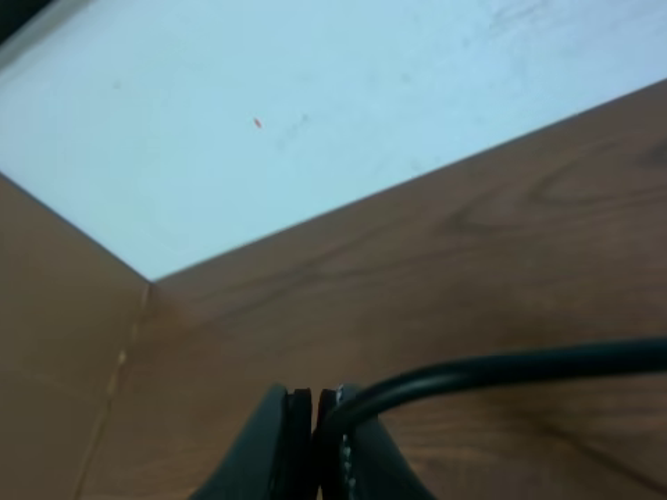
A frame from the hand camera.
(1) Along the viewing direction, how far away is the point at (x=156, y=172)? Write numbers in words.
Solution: fifty-nine centimetres
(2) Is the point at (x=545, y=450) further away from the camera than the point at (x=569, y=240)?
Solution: no
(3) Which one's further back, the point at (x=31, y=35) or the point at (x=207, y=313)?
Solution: the point at (x=207, y=313)
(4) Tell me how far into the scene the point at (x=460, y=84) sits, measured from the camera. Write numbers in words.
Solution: fifty centimetres
